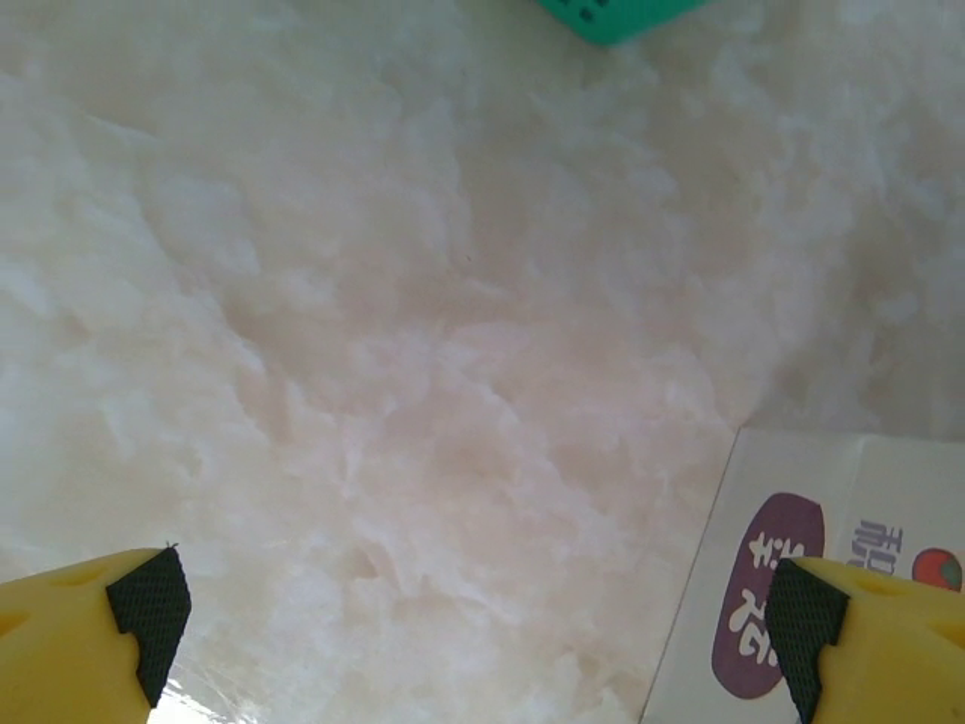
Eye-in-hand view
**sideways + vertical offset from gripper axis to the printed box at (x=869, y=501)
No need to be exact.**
111 mm to the right / 36 mm down

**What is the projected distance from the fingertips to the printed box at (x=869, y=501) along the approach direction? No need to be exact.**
65 mm

